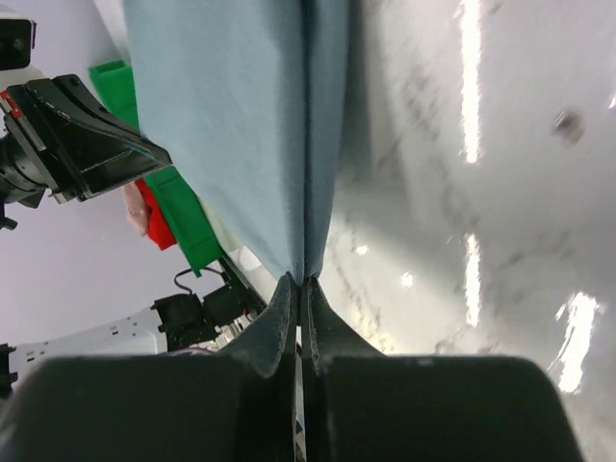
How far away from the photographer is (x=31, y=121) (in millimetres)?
298

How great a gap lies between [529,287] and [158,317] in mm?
584

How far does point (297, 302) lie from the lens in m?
0.116

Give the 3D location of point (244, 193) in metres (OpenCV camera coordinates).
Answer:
(-0.034, -0.021, 0.210)

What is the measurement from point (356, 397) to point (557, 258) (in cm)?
7.8

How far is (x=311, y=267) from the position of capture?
5.61 inches

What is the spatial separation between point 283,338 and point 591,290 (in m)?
0.070

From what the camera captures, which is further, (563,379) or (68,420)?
(563,379)

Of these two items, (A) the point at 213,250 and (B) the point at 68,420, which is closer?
(B) the point at 68,420

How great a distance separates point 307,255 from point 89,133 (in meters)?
0.273

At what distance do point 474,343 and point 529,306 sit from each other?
0.120 feet

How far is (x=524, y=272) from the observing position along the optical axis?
9.8 centimetres

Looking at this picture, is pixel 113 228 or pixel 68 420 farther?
pixel 113 228

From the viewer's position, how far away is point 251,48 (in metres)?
0.148

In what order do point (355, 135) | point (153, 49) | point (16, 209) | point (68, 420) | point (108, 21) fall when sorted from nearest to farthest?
point (68, 420)
point (355, 135)
point (153, 49)
point (108, 21)
point (16, 209)

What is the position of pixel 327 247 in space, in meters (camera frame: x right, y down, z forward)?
(0.012, 0.009, 0.214)

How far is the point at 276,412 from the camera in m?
0.052

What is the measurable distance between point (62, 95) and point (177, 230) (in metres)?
0.334

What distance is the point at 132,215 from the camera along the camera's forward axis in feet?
1.916

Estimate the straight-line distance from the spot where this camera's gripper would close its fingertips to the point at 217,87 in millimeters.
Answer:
122

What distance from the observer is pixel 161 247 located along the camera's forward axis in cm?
62.3

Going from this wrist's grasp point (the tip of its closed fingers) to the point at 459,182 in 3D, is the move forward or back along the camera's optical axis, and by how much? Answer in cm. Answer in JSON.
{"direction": "back", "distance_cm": 4.6}

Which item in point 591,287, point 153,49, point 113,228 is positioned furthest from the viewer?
point 113,228

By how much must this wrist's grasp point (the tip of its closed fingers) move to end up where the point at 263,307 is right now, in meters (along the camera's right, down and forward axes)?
(-0.063, 0.093, 0.416)

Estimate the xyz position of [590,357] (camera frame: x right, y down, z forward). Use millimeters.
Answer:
(70, 31, 92)

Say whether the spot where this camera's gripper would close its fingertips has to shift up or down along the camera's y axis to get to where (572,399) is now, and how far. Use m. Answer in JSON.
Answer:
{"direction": "down", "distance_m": 0.026}

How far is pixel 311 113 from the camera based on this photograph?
12.9 centimetres
